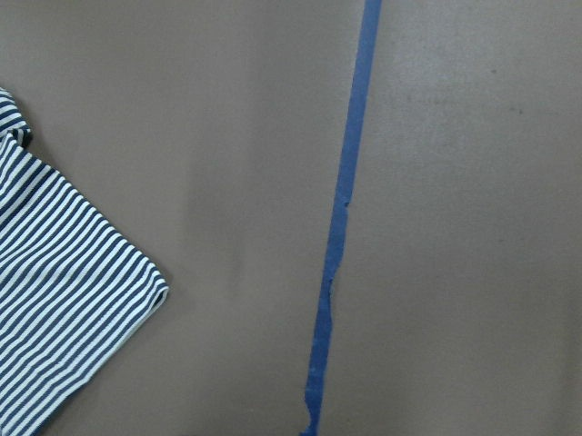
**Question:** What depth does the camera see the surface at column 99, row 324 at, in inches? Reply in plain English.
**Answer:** Along the camera's viewing axis, the surface at column 99, row 324 is 10.1in out.

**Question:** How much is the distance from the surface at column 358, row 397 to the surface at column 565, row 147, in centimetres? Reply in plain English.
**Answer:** A straight line from the surface at column 358, row 397 to the surface at column 565, row 147 would be 18.2cm long.

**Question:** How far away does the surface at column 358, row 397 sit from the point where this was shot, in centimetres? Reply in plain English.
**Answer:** The camera sees the surface at column 358, row 397 at a depth of 23.3cm.

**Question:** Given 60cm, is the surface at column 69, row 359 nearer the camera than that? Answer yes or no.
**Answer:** Yes

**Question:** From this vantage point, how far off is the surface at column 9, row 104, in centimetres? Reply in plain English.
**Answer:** The range from the camera to the surface at column 9, row 104 is 27.4cm.

